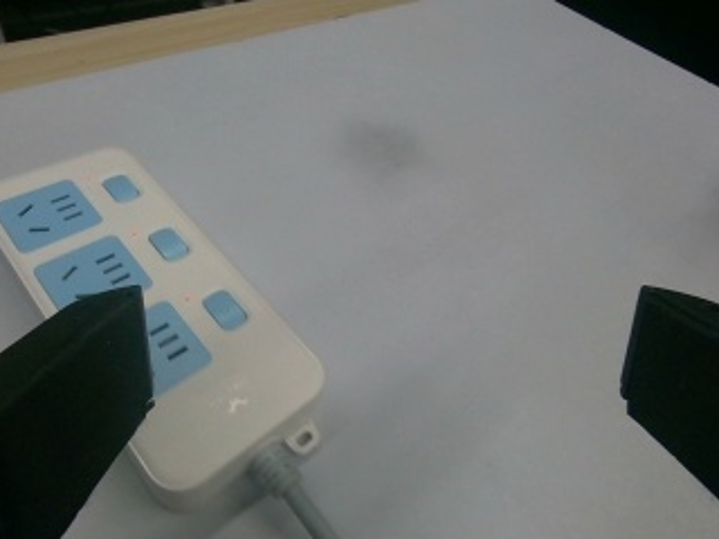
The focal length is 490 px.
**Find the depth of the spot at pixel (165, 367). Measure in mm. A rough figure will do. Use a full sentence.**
The photo places the spot at pixel (165, 367) at a depth of 176 mm.

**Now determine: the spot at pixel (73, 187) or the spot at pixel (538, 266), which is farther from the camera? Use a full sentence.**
Looking at the spot at pixel (73, 187) and the spot at pixel (538, 266), the one further back is the spot at pixel (538, 266).

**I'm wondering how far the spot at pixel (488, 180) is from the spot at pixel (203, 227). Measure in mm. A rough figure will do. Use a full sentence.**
The spot at pixel (203, 227) and the spot at pixel (488, 180) sit about 189 mm from each other.

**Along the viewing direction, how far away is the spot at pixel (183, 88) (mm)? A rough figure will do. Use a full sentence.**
Along the camera's viewing axis, the spot at pixel (183, 88) is 329 mm out.

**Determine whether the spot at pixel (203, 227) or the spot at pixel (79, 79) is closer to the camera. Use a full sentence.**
Out of the spot at pixel (203, 227) and the spot at pixel (79, 79), closest to the camera is the spot at pixel (203, 227).

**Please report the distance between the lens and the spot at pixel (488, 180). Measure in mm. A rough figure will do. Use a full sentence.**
The depth of the spot at pixel (488, 180) is 331 mm.

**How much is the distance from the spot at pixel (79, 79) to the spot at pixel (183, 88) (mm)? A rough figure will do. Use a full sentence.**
Measured point to point, the spot at pixel (79, 79) and the spot at pixel (183, 88) are 66 mm apart.

